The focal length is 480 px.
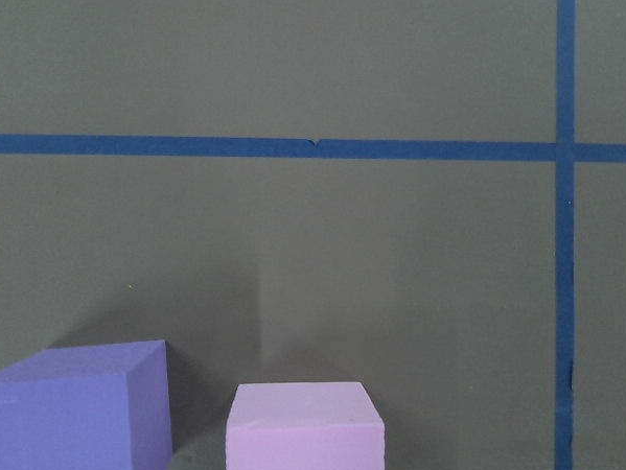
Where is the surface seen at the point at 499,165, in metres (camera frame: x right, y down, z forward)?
(0.097, -0.036, 0.256)

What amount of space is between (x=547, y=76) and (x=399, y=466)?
0.218m

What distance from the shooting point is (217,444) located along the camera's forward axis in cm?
24.6

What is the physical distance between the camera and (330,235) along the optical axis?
0.251 meters

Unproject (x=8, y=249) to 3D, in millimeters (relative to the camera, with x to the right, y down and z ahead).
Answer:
(-153, 7, 241)

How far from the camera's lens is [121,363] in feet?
0.652

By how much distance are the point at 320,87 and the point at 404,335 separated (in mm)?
136

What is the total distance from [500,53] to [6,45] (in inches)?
9.95

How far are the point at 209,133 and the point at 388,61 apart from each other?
0.099 meters

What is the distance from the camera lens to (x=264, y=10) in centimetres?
25.0

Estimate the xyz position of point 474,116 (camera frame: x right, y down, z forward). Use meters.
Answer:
(0.084, -0.062, 0.256)

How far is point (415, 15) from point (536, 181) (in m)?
0.107

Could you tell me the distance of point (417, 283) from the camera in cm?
25.3

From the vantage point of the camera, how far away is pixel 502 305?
0.255 m

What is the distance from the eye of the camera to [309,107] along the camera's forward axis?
0.251 m

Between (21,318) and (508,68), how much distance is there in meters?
0.281

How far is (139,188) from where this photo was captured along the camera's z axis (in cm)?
24.5

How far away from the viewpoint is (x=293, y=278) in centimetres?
24.9
